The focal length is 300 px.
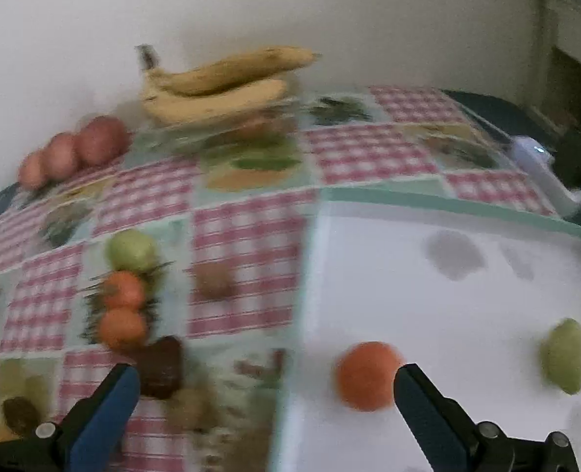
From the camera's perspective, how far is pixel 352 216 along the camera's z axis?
0.802 feet

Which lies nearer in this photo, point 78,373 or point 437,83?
point 78,373

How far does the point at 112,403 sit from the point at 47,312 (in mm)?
236

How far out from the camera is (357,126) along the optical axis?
356 mm

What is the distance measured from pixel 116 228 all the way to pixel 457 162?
14.44 inches

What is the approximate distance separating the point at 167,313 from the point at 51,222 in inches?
9.97

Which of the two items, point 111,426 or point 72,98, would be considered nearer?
point 111,426

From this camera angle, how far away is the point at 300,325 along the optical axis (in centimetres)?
17.6

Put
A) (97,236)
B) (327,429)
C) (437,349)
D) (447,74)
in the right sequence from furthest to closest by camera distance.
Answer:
(447,74) > (97,236) > (437,349) > (327,429)

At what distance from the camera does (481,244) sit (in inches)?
8.68

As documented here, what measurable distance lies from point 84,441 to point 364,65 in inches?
20.51

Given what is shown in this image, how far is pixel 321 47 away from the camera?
1.292 feet

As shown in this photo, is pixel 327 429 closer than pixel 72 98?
Yes

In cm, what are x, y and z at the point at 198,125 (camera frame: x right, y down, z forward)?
(-9.5, -12.1, 29.7)

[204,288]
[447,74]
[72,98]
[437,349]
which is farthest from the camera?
[447,74]

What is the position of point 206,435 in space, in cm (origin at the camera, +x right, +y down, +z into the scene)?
(-5.0, 12.1, 14.9)

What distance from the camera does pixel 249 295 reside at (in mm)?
214

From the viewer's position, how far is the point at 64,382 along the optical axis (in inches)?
6.78

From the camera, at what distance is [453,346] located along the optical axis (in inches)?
6.69

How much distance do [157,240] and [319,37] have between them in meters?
0.371

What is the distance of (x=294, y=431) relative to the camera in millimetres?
144

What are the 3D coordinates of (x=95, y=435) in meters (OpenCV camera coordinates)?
(-0.055, 0.054, 0.057)

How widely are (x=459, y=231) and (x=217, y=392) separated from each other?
0.228 meters
